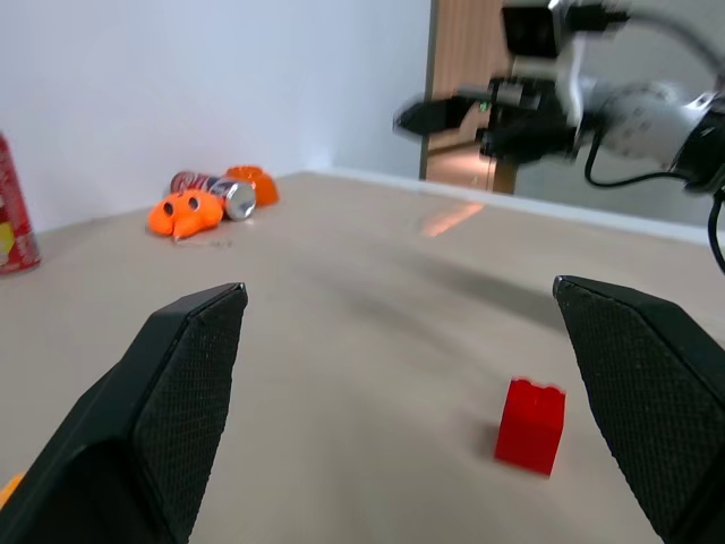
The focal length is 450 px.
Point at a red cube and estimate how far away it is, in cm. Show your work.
Pixel: (530, 425)
Edges: (520, 469), (541, 385)
Size in the image = √((541 - 520)² + (469 - 385)²) = 87 px
Physical size ≈ 4.6 cm
Depth = focal length × physical size / size in the image = 450 × 4.6 / 87 = 23.8 cm
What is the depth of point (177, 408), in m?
0.067
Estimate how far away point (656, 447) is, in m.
0.068
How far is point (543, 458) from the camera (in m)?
0.233
